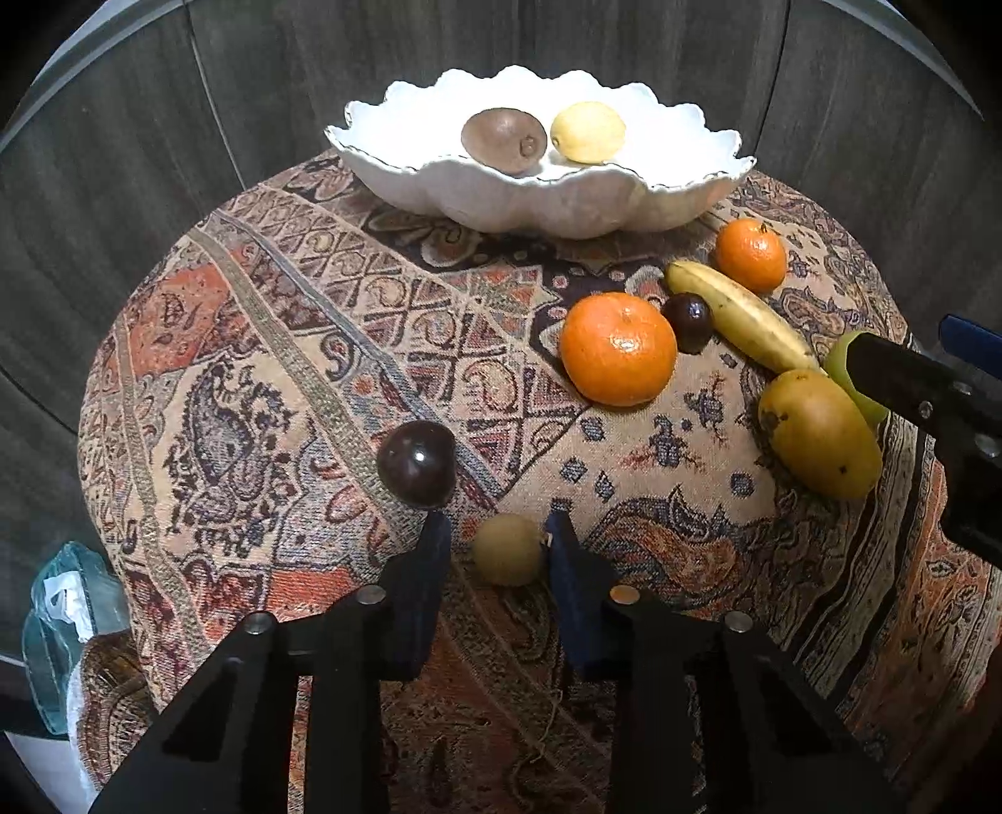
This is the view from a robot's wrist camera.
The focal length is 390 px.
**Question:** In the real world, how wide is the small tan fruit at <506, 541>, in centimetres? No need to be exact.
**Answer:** 2 centimetres

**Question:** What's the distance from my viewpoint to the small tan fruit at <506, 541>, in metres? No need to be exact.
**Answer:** 0.11 metres

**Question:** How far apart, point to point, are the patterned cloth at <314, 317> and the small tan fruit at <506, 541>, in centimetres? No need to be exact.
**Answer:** 15 centimetres

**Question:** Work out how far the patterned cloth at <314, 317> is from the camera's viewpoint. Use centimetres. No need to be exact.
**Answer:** 18 centimetres

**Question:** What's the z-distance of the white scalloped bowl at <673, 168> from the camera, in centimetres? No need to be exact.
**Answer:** 23 centimetres

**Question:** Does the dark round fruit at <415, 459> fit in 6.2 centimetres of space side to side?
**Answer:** yes

